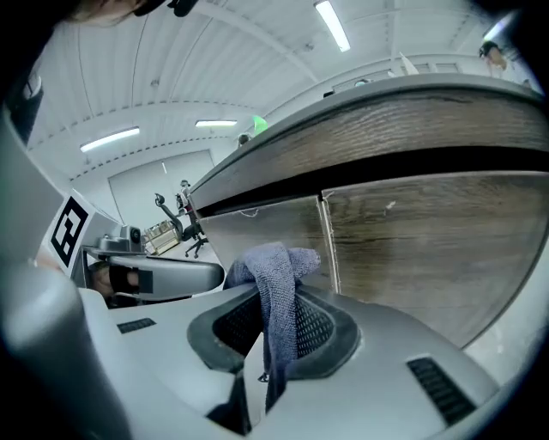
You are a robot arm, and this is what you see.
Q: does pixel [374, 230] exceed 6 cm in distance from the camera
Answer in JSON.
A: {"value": true}
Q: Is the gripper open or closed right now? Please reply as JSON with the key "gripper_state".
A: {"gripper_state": "closed"}
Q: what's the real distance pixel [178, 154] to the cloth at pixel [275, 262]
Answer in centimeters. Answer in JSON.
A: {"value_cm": 496.4}
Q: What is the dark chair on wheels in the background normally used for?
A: Sitting at a desk
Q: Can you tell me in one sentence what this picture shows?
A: A fisheye view shows a grey gripper with a bluish-grey cloth between its jaws, in front of dark wood-grain furniture in a bright room with a white ceiling.
